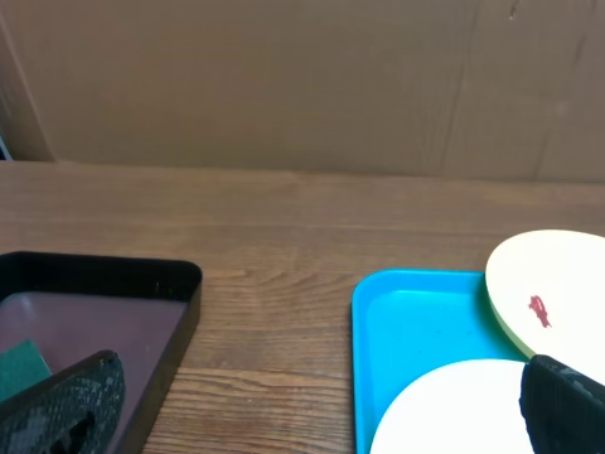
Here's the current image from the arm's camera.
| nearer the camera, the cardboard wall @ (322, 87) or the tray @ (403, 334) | the tray |
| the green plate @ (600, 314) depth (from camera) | 33 centimetres |
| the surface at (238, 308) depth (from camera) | 36 centimetres |
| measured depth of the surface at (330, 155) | 61 centimetres |
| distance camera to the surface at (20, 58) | 58 centimetres |
